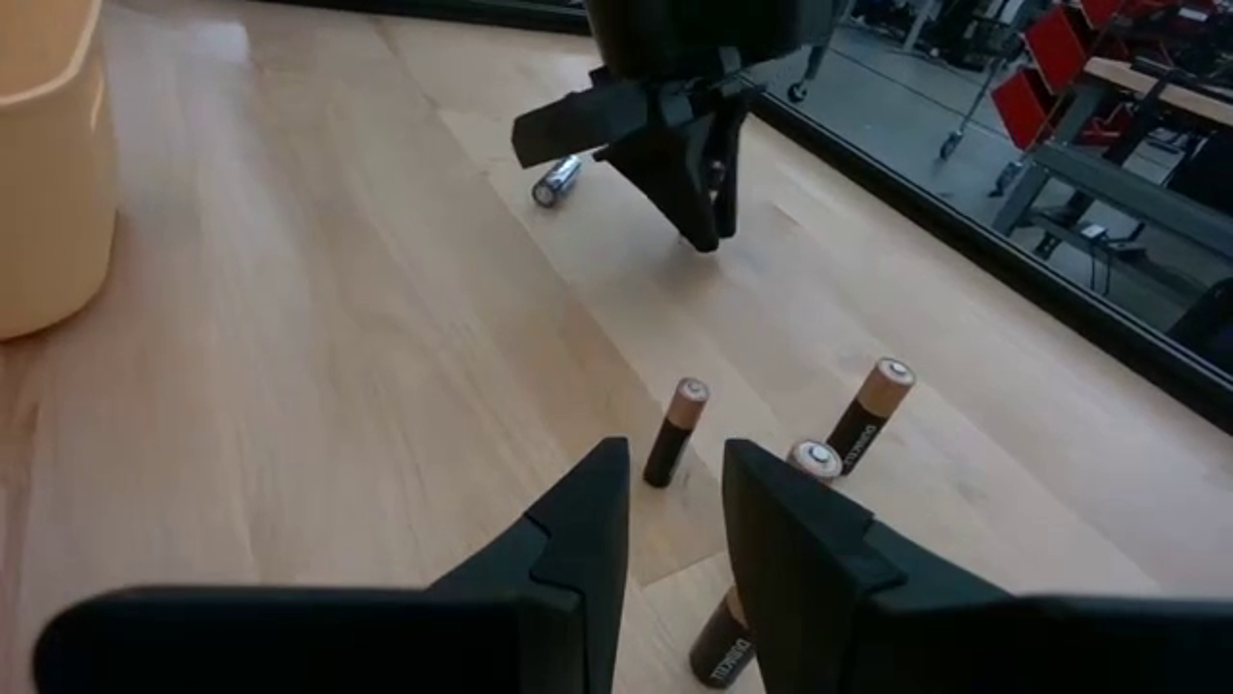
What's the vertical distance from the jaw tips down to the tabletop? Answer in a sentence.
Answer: To bring its tips level with the tabletop, the hand must descend 8 centimetres.
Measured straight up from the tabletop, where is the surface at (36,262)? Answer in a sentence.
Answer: Relative to the tabletop, the height of the surface at (36,262) is 3 centimetres.
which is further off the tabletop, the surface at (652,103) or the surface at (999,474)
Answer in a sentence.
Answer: The one that's higher is the surface at (652,103).
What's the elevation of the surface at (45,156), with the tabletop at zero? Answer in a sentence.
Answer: Relative to the tabletop, the height of the surface at (45,156) is 6 centimetres.
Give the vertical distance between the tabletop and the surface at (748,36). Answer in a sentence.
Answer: Relative to the tabletop, the height of the surface at (748,36) is 11 centimetres.
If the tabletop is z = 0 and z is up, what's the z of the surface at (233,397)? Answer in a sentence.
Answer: Relative to the tabletop, the height of the surface at (233,397) is 0 centimetres.
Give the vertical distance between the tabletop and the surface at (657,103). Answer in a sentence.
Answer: The surface at (657,103) is 8 centimetres above the tabletop.
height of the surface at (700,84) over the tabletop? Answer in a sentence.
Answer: Measured up from the tabletop, the surface at (700,84) is at 8 centimetres.
